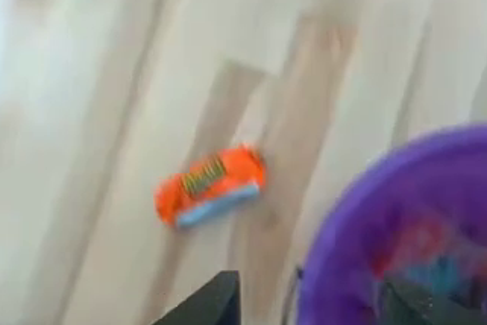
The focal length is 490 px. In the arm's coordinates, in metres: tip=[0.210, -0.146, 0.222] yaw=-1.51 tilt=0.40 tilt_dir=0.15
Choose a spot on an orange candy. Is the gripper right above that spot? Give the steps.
Orange candy: pixel (210, 187)
Spot straight below the gripper: (301, 264)
Offset right in the picture: about -0.058 m
Offset up in the picture: about 0.043 m
Picture right, in the arm's axes = (cos(yaw), sin(yaw)) = (cos(-1.51), sin(-1.51)) = (0.061, -0.998)
Picture up, in the arm's axes = (-sin(yaw), cos(yaw)) = (0.998, 0.061)
Move = offset right * picture right + offset up * picture up = -0.058 * (0.061, -0.998) + 0.043 * (0.998, 0.061) = (0.039, 0.061) m
New position = tip + move = (0.210, -0.146) + (0.039, 0.061) = (0.249, -0.085) m
Distance to move = sqrt(0.039^2 + 0.061^2) = 0.072 m
Lined up (within 0.02 m)? 0.072 >= 0.02, so no
